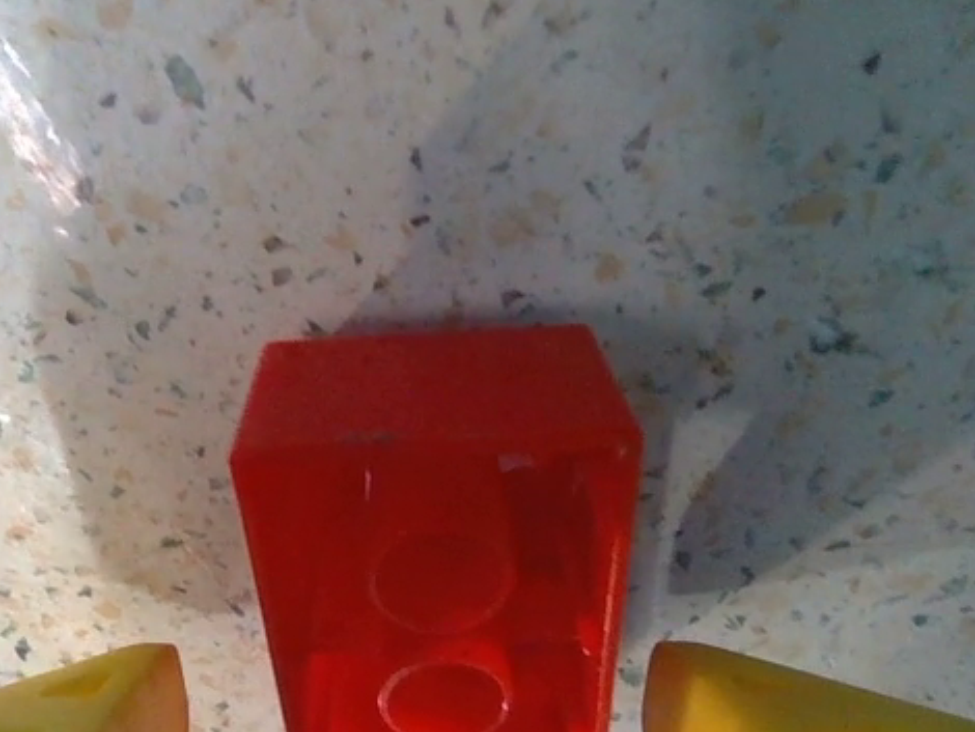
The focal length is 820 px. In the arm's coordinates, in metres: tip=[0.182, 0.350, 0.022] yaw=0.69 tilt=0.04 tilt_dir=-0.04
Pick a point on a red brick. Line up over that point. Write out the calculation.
Red brick: pixel (440, 540)
Where the gripper would land: (413, 683)
Gap right in the picture: about 0.002 m
Gap up in the picture: about 0.029 m
Picture right, in the arm's axes = (cos(yaw), sin(yaw)) = (cos(0.69), sin(0.69)) = (0.771, 0.637)
Picture up, in the arm's axes = (-sin(yaw), cos(yaw)) = (-0.637, 0.771)
Move = gap right * picture right + gap up * picture up = 0.002 * (0.771, 0.637) + 0.029 * (-0.637, 0.771) = (-0.017, 0.024) m
New position = tip + move = (0.182, 0.350) + (-0.017, 0.024) = (0.165, 0.374) m
Distance to move = sqrt((-0.017)^2 + 0.024^2) = 0.029 m
Lined up before the move (within 0.02 m)? 0.029 >= 0.02, so no
